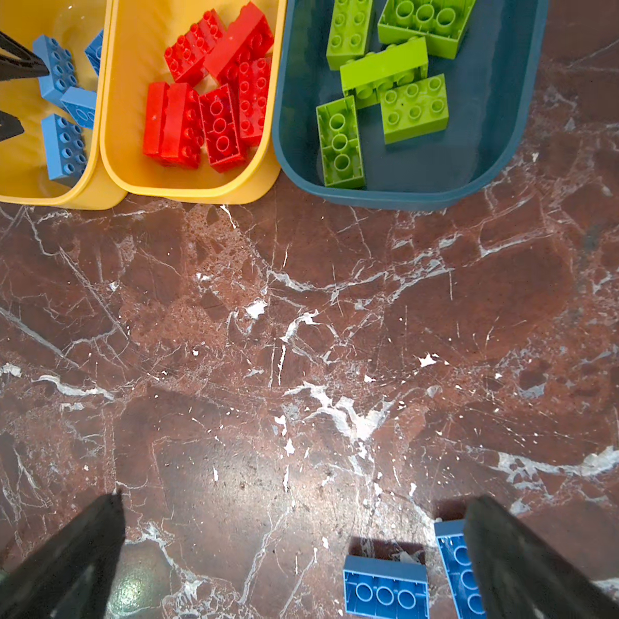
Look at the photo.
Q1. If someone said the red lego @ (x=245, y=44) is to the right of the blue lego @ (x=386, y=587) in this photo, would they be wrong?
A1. Yes

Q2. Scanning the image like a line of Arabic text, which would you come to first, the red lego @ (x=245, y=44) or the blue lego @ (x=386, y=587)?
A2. The blue lego

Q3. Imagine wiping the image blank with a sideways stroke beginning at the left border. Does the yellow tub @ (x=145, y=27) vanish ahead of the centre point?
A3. Yes

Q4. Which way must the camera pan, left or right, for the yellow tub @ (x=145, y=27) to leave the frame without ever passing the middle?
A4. Right

